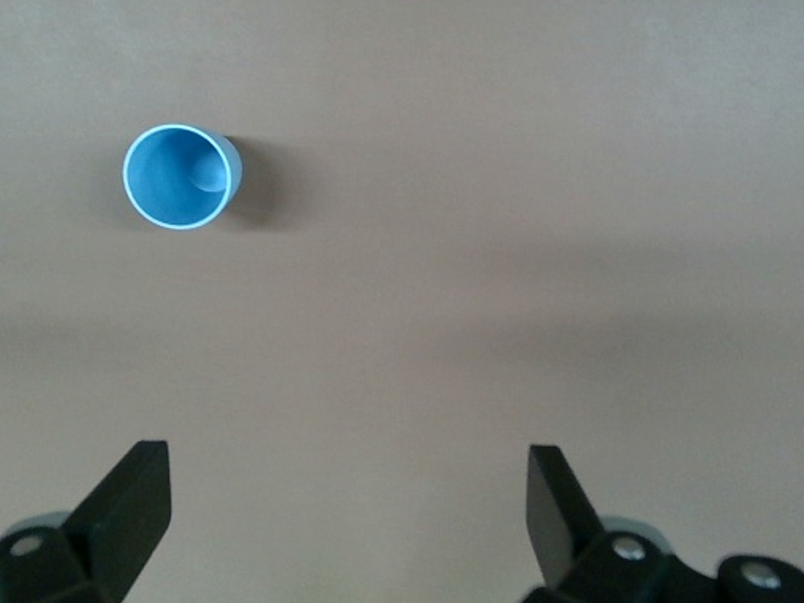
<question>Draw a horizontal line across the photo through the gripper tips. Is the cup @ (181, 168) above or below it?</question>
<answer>above</answer>
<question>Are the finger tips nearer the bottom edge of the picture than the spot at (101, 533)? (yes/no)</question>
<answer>no</answer>
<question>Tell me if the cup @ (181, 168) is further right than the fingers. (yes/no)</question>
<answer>no</answer>
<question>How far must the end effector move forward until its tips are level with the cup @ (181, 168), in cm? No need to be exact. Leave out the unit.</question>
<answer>38</answer>
